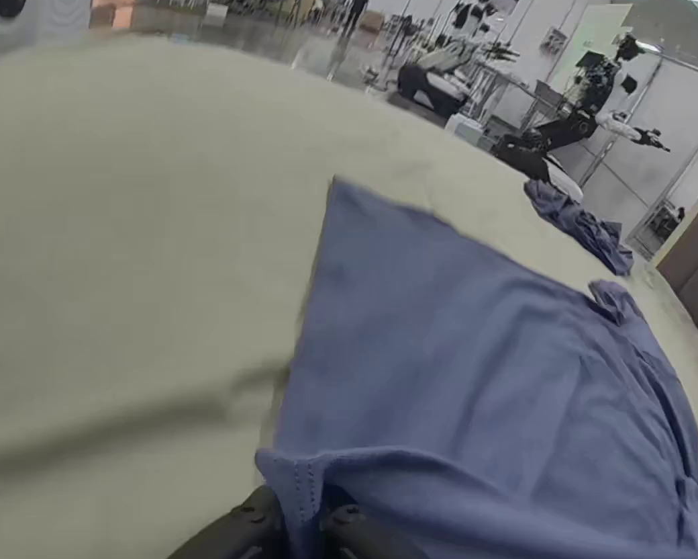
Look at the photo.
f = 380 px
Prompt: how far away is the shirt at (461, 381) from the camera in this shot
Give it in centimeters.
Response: 26.1 cm

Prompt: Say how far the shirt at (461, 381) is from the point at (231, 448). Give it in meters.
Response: 0.166 m

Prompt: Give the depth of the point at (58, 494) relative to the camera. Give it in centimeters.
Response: 11.9 cm

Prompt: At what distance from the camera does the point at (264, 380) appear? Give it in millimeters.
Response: 213 mm

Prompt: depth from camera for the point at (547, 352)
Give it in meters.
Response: 0.338 m

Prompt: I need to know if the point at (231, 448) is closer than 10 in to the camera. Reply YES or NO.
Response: YES

